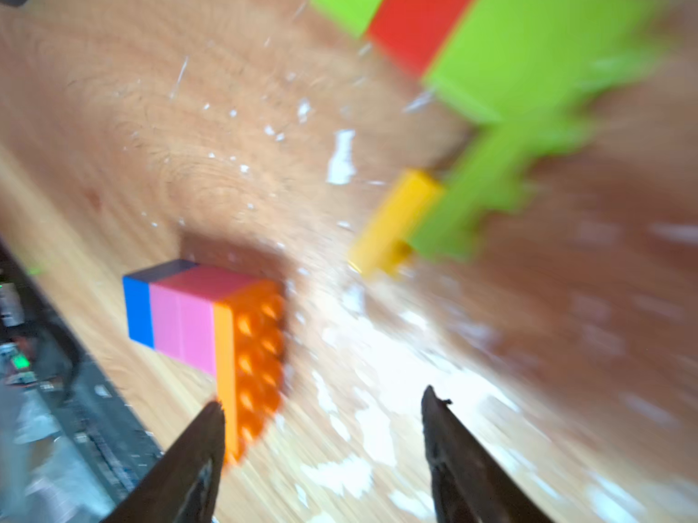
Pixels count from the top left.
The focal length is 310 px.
What about the yellow brick located at (393, 221), within 40 millimeters of the jaw tips? (yes/no)
no
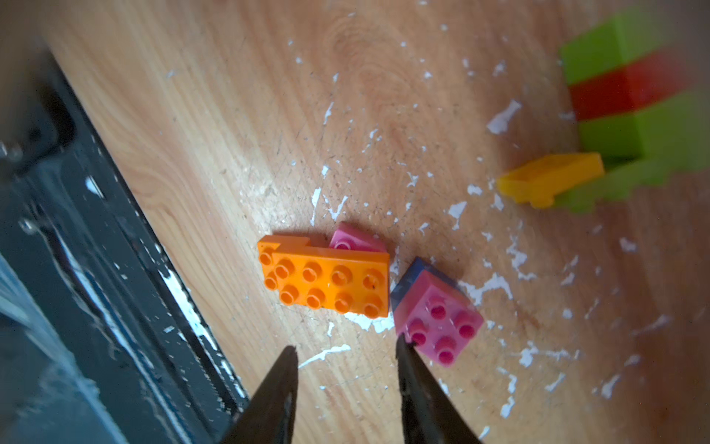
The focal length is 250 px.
What about the long orange brick located at (326, 283), within 20 millimeters of the jaw tips? (yes/no)
no
